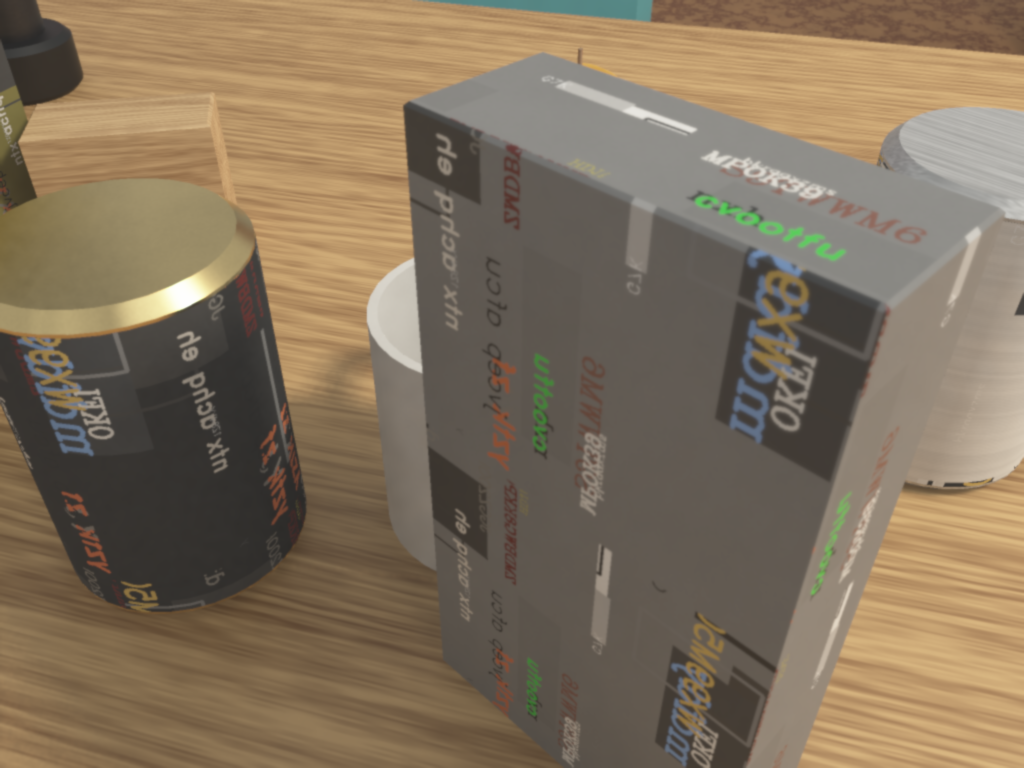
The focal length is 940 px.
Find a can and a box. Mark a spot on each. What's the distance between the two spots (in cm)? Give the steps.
Can: at (149, 390), depth ≈ 22.8 cm
Box: at (665, 404), depth ≈ 15.2 cm
Gap across the image ≈ 11.3 cm
Depth gap = 22.8 − 15.2 = 7.6 cm
Total distance = √(gap across the image² + depth gap²) = √(11.3² + 7.6²) = 13.6 cm
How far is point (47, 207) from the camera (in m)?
0.25
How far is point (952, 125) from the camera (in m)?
0.29
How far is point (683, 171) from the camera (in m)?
0.14
